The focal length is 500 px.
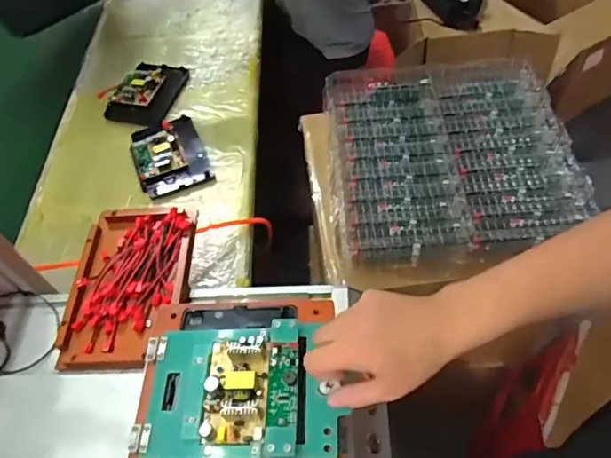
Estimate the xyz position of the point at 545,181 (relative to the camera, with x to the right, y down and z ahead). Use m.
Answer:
(0.366, -0.072, 0.760)

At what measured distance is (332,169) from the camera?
2.696ft

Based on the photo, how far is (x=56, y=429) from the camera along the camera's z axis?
538 millimetres

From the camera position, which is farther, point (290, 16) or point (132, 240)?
point (290, 16)

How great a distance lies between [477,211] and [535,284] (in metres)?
0.337

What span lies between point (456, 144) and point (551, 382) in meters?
0.563

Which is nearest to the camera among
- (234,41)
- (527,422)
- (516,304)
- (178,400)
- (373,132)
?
(516,304)

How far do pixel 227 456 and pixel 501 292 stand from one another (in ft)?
0.943

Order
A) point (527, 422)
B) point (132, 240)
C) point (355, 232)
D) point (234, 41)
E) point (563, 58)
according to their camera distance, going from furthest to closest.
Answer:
point (563, 58) → point (234, 41) → point (527, 422) → point (355, 232) → point (132, 240)

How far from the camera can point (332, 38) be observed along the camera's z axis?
52.30 inches

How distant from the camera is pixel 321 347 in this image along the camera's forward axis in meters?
0.468

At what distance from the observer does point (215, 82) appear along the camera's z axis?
3.638 feet

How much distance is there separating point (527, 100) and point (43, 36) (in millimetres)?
990

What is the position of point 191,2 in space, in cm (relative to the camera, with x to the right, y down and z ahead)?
(-29.0, -57.7, 126.7)

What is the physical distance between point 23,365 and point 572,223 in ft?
2.467

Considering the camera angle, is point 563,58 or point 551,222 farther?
point 563,58

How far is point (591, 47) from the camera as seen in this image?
1.614m

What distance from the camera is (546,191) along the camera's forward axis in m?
0.748

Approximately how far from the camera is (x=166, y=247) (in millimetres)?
679

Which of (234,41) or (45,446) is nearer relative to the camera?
(45,446)

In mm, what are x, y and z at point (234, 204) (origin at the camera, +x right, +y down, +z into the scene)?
(-130, -44, 907)

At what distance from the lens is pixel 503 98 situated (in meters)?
0.863

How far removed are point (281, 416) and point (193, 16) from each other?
3.518ft
